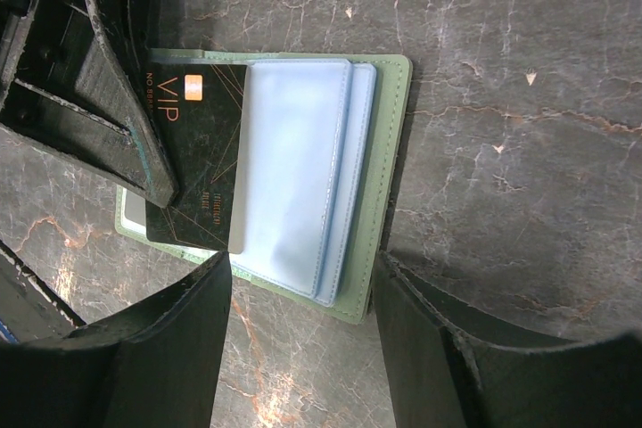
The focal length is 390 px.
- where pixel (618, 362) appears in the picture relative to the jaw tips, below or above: below
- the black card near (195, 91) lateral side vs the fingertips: left
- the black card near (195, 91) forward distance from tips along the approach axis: 7cm
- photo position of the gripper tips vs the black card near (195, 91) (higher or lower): lower
